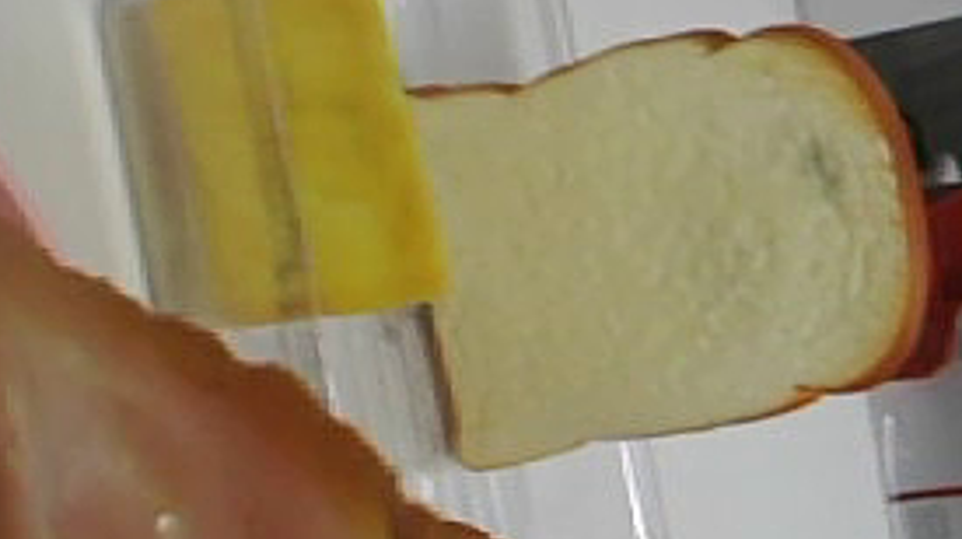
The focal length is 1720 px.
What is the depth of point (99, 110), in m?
0.397
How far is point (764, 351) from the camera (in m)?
0.437
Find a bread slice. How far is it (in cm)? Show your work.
Pixel: (680, 215)
Edges: (634, 43), (707, 425)
Span in pixels = √((707 − 634)² + (425 − 43)²) = 389 px
Physical span ≈ 10.0 cm
Depth = focal length × physical span / span in pixels = 1720 × 10.0 / 389 = 44.2 cm
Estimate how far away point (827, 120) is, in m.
0.424
